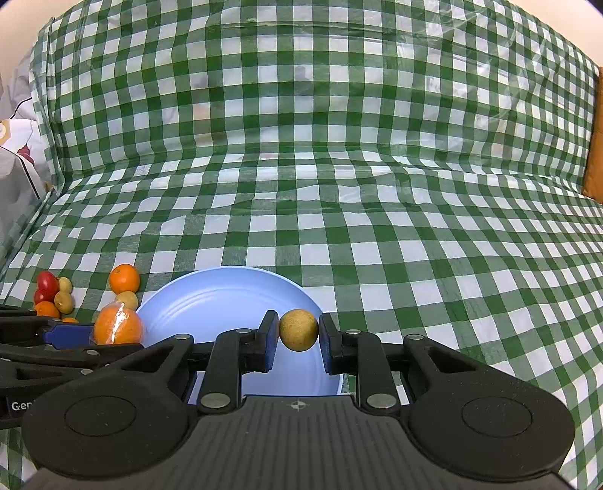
the spot at pixel [221, 287] depth from viewpoint	28.2 centimetres
the spot at pixel [195, 178] depth from viewpoint	43.4 centimetres
the spot at pixel [395, 63] depth from viewpoint	40.3 centimetres
the spot at pixel [357, 66] depth from viewpoint	41.2 centimetres
the spot at pixel [209, 275] depth from viewpoint	27.9 centimetres
the spot at pixel [296, 25] depth from viewpoint	36.9 centimetres
